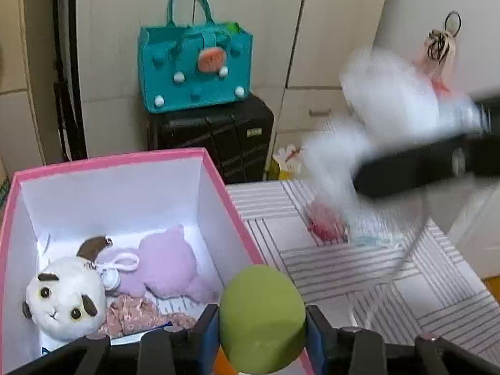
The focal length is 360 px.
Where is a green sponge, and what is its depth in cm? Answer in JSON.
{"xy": [261, 305], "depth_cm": 13.6}
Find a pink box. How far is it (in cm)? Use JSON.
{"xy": [129, 197], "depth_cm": 36.5}
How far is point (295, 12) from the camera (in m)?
0.986
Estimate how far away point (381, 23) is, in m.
1.129
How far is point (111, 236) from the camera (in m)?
0.389
